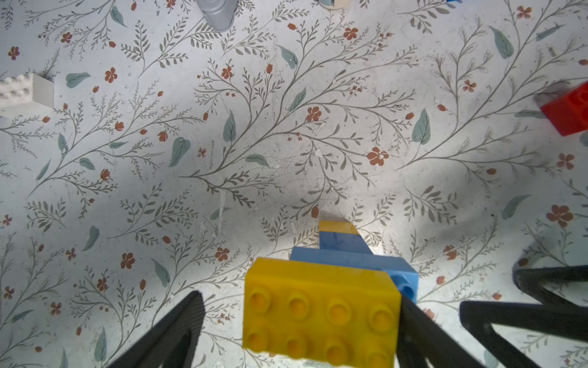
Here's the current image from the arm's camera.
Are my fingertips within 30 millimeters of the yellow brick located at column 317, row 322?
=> Yes.
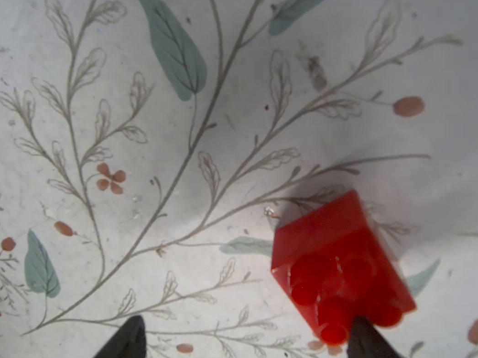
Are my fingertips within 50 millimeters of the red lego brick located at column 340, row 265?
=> Yes.
